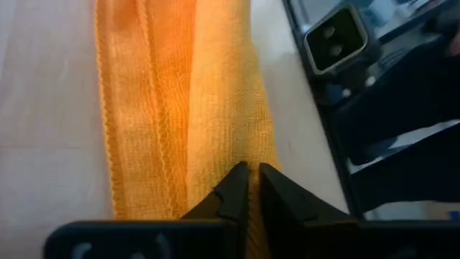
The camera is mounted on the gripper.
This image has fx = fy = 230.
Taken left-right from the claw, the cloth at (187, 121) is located 3.1 centimeters to the left.
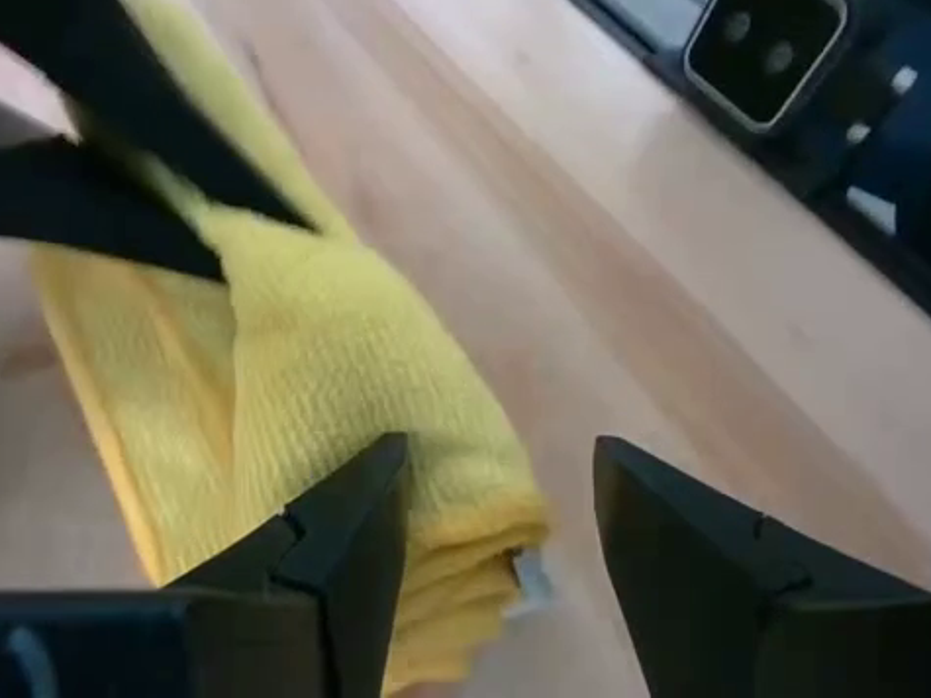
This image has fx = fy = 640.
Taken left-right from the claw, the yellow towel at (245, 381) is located 4.6 centimeters to the left.
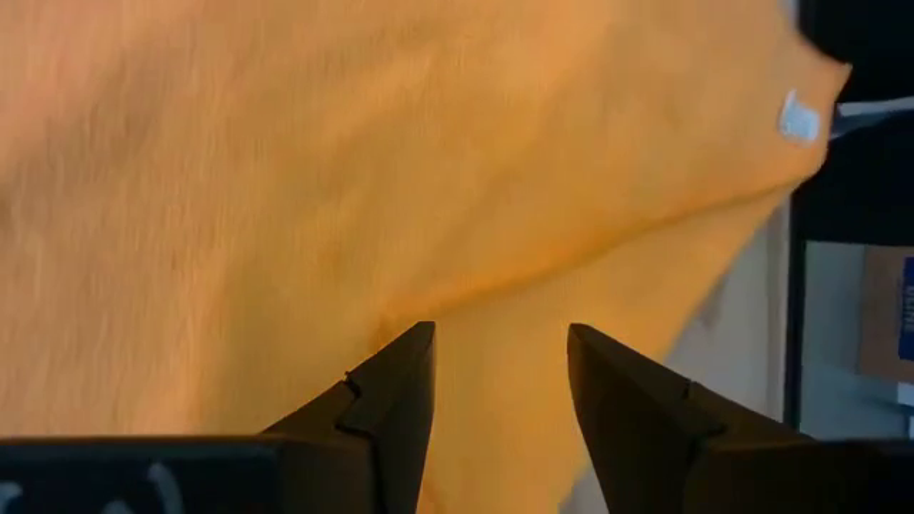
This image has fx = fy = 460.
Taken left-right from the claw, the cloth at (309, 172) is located 4.9 centimeters to the left.
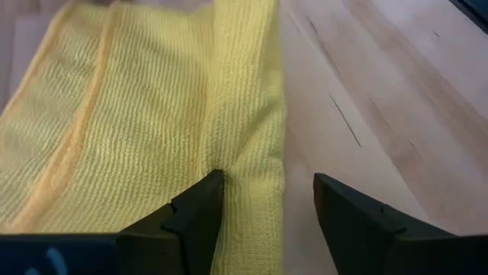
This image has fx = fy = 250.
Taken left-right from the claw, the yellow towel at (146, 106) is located 6.1 centimeters to the left.
